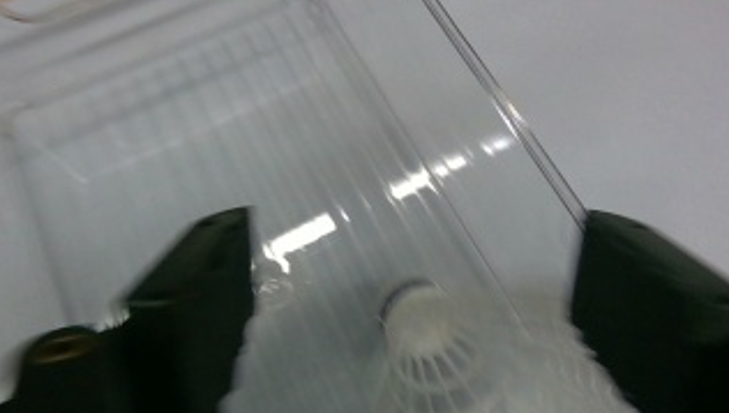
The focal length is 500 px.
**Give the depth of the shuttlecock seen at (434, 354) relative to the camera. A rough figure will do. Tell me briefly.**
Somewhere near 18 cm.

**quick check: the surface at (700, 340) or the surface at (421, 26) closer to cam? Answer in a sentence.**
The nearer one is the surface at (700, 340).

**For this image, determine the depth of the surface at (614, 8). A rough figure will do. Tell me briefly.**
Approximately 23 cm.

